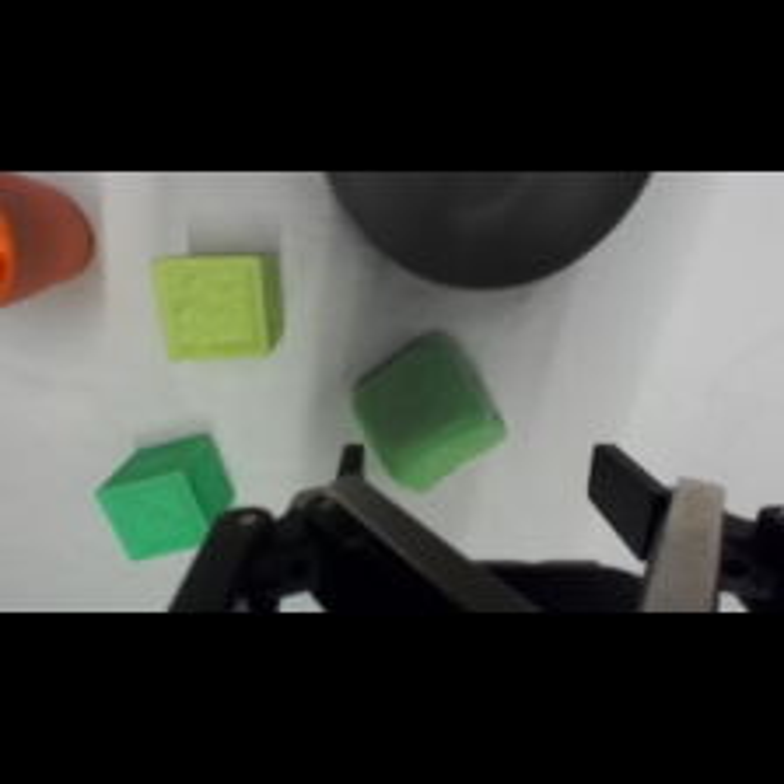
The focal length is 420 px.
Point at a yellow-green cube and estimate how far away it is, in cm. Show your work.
Position in the image: (211, 306)
Opposite edges: (218, 257), (218, 358)
Apparent size = 358 - 257 = 101 px
Actual size ≈ 5.4 cm
Depth = focal length * actual size / apparent size = 420 * 5.4 / 101 = 22.5 cm
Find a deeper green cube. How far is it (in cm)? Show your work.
Position in the image: (421, 411)
Opposite edges: (388, 360), (456, 462)
Apparent size = sqrt((456 - 388)^2 + (462 - 360)^2) = 123 px
Actual size ≈ 7.9 cm
Depth = focal length * actual size / apparent size = 420 * 7.9 / 123 = 27.0 cm
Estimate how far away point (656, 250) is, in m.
0.286
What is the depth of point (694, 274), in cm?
29.4
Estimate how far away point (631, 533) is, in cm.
12.6
